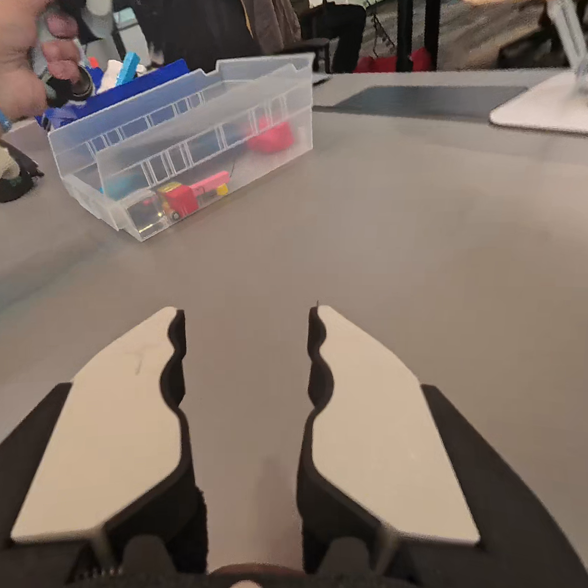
Tell me how far into the scene point (60, 548) sits, measured from the camera. Use inches. 2.0 inches.
Quick one: depth of point (75, 236) in inches? 19.0 inches.
What is the true 3D distance from point (5, 495) to point (75, 236) in inches? 19.6 inches.
Could you check which is nearer to the camera, point (516, 367) or point (440, 471)? Point (440, 471).
I need to know which is nearer the camera, point (5, 495) or point (2, 92). Point (5, 495).
distance camera point (277, 397)
Use inches. 9.1 inches.
Distance from point (440, 471) to point (277, 397) in inches? 6.5 inches.
